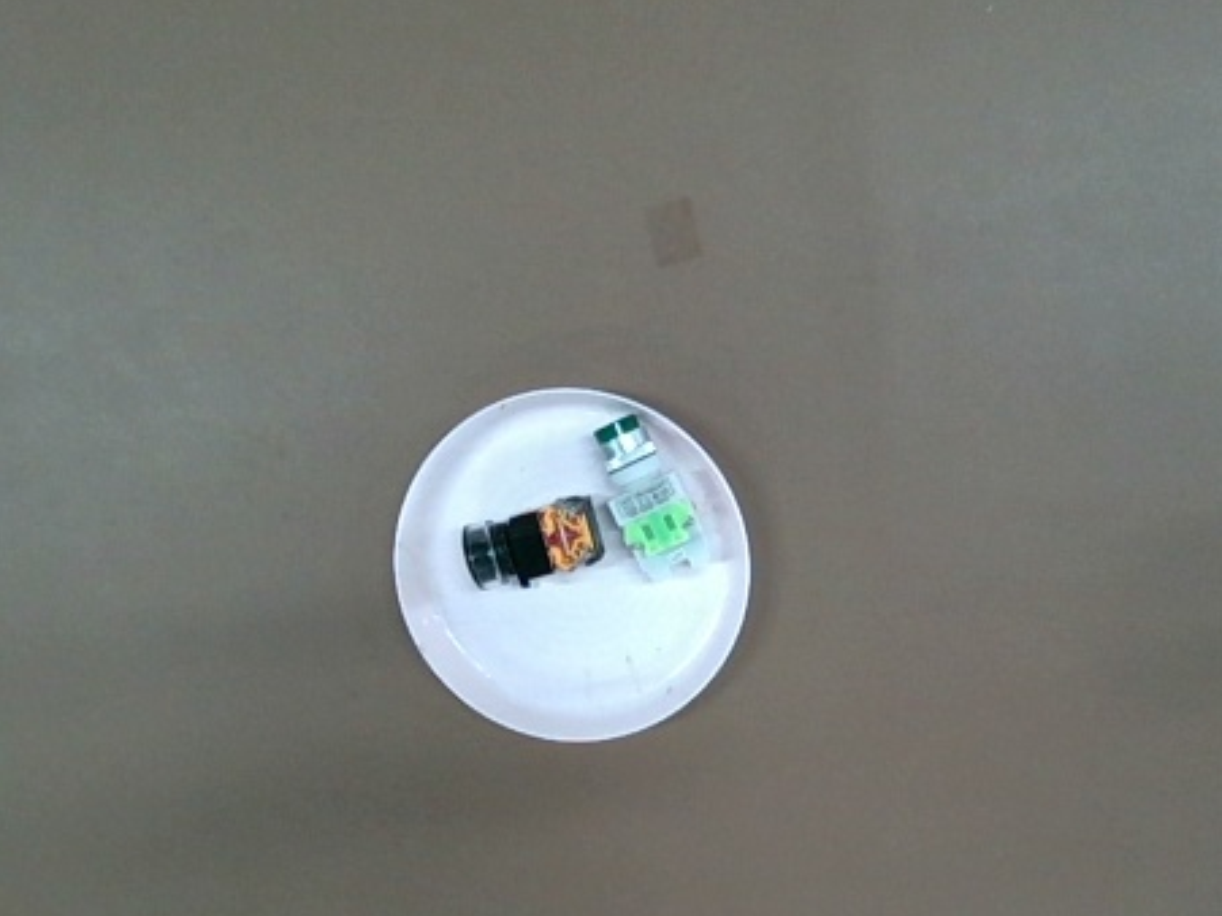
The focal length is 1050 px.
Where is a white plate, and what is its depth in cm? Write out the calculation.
Pixel: (597, 651)
Endpoints: (445, 437), (698, 690)
Size in pixels = √((698 − 445)² + (690 − 437)²) = 358 px
True size ≈ 18.5 cm
Distance from the camera = focal length × true size ÷ size in pixels = 1050 × 18.5 ÷ 358 = 54.3 cm
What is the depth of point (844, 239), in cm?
51.8
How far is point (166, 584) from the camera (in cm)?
57.2
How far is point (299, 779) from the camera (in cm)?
59.1
